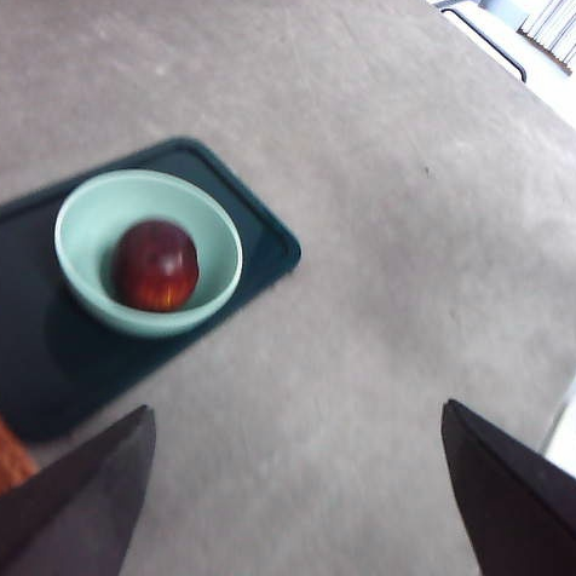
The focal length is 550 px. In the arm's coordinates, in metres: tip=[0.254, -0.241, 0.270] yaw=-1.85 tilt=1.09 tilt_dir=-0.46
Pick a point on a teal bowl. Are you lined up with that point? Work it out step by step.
Teal bowl: at (96, 218)
Where the gripper would land if lowered vertically: below the picture
Error right in the picture ≈ -0.088 m
Error up in the picture ≈ 0.233 m
Picture right, in the arm's axes = (cos(yaw), sin(yaw)) = (cos(-1.85), sin(-1.85)) = (-0.276, -0.961)
Picture up, in the arm's axes = (-sin(yaw), cos(yaw)) = (0.961, -0.276)
Move = error right * picture right + error up * picture up = -0.088 * (-0.276, -0.961) + 0.233 * (0.961, -0.276) = (0.248, 0.020) m
New position = tip + move = (0.254, -0.241) + (0.248, 0.020) = (0.502, -0.221) m
Distance to move = sqrt(0.248^2 + 0.020^2) = 0.249 m
Lined up (within 0.02 m)? 0.249 >= 0.02, so no
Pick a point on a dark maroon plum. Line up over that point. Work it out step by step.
Dark maroon plum: at (156, 265)
Where the gripper would land if lowered vertically: below the picture
Error right in the picture ≈ -0.041 m
Error up in the picture ≈ 0.185 m
Picture right, in the arm's axes = (cos(yaw), sin(yaw)) = (cos(-1.85), sin(-1.85)) = (-0.276, -0.961)
Picture up, in the arm's axes = (-sin(yaw), cos(yaw)) = (0.961, -0.276)
Move = error right * picture right + error up * picture up = -0.041 * (-0.276, -0.961) + 0.185 * (0.961, -0.276) = (0.189, -0.012) m
New position = tip + move = (0.254, -0.241) + (0.189, -0.012) = (0.443, -0.253) m
Distance to move = sqrt(0.189^2 + (-0.012)^2) = 0.189 m
Lined up before moving (within 0.02 m)? 0.189 >= 0.02, so no
